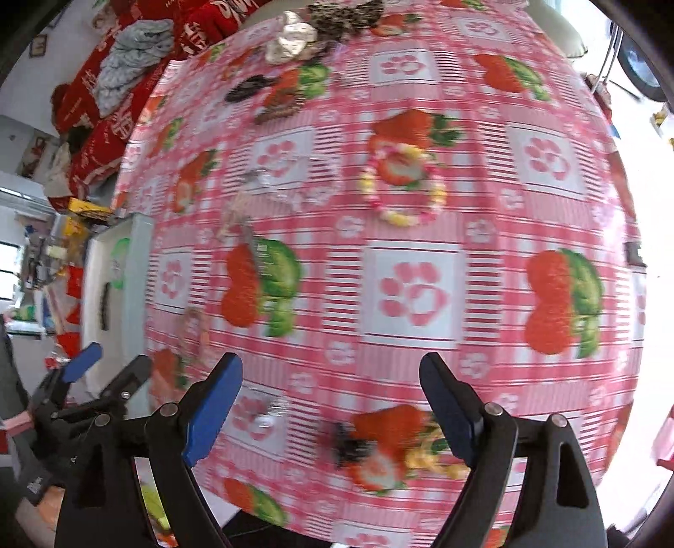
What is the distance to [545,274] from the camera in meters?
0.139

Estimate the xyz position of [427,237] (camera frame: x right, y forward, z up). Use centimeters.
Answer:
(6.9, 17.3, 3.6)

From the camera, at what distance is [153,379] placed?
25.9 centimetres

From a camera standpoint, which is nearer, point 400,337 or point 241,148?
point 400,337

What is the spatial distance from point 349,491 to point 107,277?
1.525 feet

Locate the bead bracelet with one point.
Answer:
[402, 188]

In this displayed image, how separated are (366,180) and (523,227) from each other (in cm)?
12.8

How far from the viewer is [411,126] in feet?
0.604

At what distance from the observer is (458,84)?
6.77 inches

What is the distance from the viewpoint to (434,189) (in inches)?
6.84

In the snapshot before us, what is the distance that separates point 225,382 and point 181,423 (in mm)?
31

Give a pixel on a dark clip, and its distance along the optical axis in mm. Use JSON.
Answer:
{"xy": [352, 443], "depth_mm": 163}

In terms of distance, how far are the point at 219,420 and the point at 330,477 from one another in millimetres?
149

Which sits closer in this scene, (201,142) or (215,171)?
(215,171)

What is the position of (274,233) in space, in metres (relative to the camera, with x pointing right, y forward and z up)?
(-0.047, 0.215, 0.046)

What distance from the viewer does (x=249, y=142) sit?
0.797 feet

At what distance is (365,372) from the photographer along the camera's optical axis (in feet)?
0.582

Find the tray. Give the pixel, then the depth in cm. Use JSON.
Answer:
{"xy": [135, 270], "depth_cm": 25.7}

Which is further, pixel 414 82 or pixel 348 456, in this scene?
pixel 414 82

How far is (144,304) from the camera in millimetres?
270
